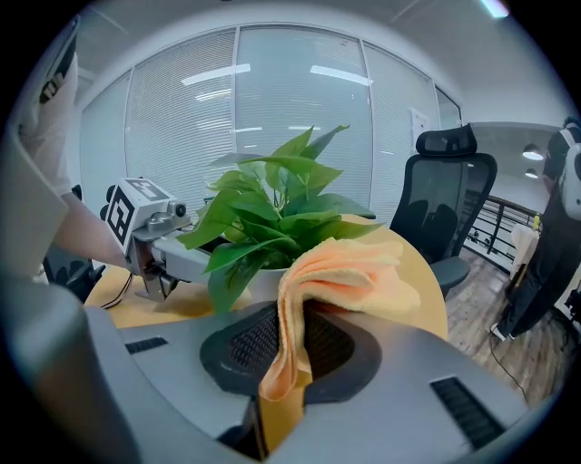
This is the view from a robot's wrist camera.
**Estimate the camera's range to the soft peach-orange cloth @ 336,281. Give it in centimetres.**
The soft peach-orange cloth @ 336,281 sits about 9.8 cm away.

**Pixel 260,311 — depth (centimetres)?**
It's 8.3 cm away.

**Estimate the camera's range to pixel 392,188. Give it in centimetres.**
Close to 113.7 cm.

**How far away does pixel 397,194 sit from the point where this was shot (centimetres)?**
Looks like 116.5 cm.

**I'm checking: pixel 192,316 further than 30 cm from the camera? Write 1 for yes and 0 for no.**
0

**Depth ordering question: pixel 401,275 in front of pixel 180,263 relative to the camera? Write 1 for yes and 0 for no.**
0

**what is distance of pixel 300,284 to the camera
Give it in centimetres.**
Roughly 9.7 cm.

